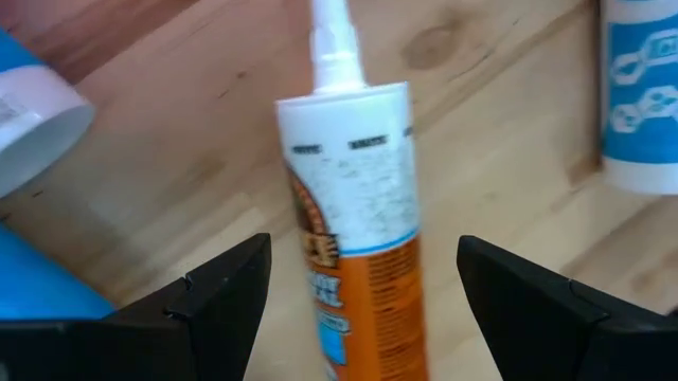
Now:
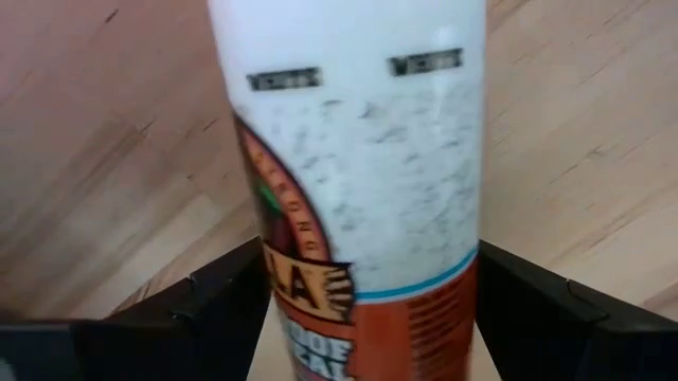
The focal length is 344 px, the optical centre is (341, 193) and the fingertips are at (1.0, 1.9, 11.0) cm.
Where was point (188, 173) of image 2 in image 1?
[247, 192]
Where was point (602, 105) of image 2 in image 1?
[491, 167]
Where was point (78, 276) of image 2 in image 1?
[154, 261]
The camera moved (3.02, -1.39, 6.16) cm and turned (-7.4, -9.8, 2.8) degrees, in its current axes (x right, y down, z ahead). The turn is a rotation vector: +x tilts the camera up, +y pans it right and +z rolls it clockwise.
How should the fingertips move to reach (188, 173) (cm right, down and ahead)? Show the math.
Match in image 1: (247, 192)
Lens distortion: small
Without the rotation = (247, 192) rotated by (7.4, 9.8, -2.8) degrees = (307, 151)
Parallax in x = 307 - 188 = 119 px
Pixels from centre = 307 - 341 = -34 px
Depth = (focal length * move right - pixels from centre * move ahead) / parallax = (344 * 3.02 - (-34) * 6.16) / 119 = (1038.88 - (-209.44)) / 119 = 1248.32 / 119 = 10.5 cm
Right of the camera = (x - centre x) * depth / focal length = (188 - 341) * 10.5 / 344 = -4.7 cm
Down from the camera = (y - centre y) * depth / focal length = (173 - 193) * 10.5 / 344 = -0.6 cm
Offset = (right, down, depth) - fingertips = (-4.7, -0.6, 10.5) - (1.0, 1.9, 11.0) = (-5.7, -2.5, -0.5) cm
Between the fingers? no
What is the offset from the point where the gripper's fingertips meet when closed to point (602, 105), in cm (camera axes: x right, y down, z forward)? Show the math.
Match in image 1: (491, 167)
Lens distortion: small
Without the rotation = (491, 167) rotated by (7.4, 9.8, -2.8) degrees = (569, 107)
Parallax in x = 569 - 602 = -33 px
Pixels from centre = 569 - 341 = 228 px
Depth = (focal length * move right - pixels from centre * move ahead) / parallax = (344 * 3.02 - 228 * 6.16) / (-33) = (1038.88 - 1404.48) / (-33) = -365.6 / (-33) = 11.1 cm
Right of the camera ≈ 8.6 cm
Down from the camera ≈ -3.0 cm
Offset = (right, down, depth) - fingertips = (8.6, -3.0, 11.1) - (1.0, 1.9, 11.0) = (7.6, -4.9, 0.1) cm
Between the fingers? no
